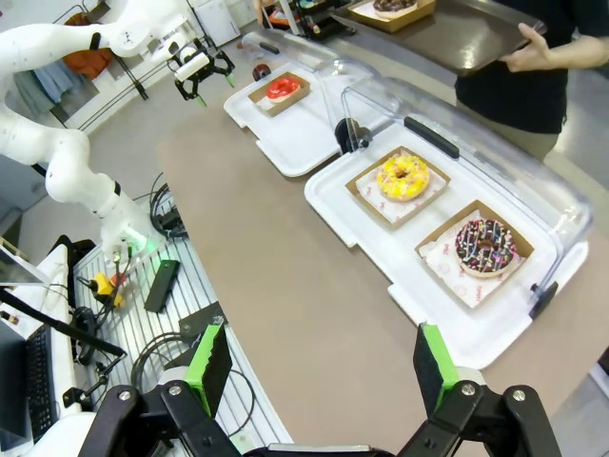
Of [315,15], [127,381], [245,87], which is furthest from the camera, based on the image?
[315,15]

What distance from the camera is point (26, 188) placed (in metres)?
3.042

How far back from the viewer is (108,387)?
2.320 feet

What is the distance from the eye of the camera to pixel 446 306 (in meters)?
0.461

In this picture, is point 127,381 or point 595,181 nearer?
point 127,381

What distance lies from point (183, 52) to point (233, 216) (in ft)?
1.250

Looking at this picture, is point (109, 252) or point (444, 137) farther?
point (109, 252)

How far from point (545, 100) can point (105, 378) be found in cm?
122.1

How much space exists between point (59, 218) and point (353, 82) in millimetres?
3250

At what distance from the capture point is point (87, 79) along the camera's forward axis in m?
3.109

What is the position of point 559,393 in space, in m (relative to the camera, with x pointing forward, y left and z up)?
(0.344, -0.349, -0.218)

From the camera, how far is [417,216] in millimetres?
556

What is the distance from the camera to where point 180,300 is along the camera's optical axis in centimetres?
82.1

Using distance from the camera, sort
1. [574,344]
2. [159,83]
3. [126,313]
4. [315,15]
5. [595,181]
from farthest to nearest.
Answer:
[159,83] > [315,15] > [595,181] > [126,313] > [574,344]

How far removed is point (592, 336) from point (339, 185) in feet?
1.694

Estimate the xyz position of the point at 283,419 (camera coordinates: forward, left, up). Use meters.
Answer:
(0.454, 0.032, -0.269)

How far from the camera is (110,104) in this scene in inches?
136.94

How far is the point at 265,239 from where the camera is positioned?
0.648 meters

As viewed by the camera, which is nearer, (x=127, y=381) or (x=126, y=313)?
(x=127, y=381)

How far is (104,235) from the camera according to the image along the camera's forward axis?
2.958 ft

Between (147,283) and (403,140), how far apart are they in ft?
2.480

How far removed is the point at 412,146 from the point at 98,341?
2.515 feet

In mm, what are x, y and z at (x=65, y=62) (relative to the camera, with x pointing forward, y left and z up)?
(2731, 2598, 1871)
